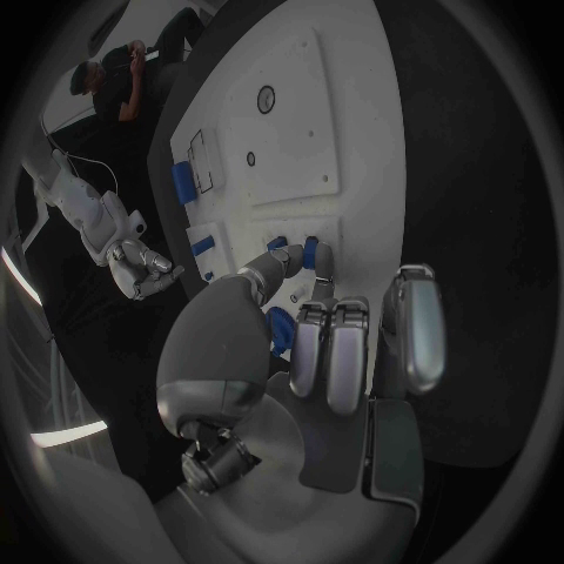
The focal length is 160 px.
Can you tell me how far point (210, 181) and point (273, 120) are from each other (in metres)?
0.104

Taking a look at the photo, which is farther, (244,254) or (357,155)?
(244,254)

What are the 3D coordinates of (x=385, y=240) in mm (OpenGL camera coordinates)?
(77, 25, -102)

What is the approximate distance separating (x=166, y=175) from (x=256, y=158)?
0.362 meters

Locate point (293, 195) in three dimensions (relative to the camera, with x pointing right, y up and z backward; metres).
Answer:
(0.008, 0.060, -0.129)

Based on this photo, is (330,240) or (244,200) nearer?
(330,240)

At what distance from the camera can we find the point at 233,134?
0.446 feet

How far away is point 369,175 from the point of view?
9.2cm

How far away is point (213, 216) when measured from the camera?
23.1 cm

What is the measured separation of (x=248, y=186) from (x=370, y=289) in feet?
0.475

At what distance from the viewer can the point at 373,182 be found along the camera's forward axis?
92 mm

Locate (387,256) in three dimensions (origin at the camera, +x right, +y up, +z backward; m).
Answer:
(0.080, 0.016, -0.106)

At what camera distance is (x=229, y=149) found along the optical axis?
156mm

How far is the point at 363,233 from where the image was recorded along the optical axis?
0.367 ft

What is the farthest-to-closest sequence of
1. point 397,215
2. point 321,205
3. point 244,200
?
point 244,200
point 321,205
point 397,215

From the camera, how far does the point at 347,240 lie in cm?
12.3

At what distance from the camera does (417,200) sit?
0.256 feet

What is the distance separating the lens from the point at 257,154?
0.130 m

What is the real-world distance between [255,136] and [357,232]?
11.5 cm

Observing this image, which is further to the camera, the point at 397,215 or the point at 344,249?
the point at 344,249

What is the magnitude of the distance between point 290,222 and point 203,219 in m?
0.191

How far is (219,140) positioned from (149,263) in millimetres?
231

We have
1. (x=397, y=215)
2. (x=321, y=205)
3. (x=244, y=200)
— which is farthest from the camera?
(x=244, y=200)
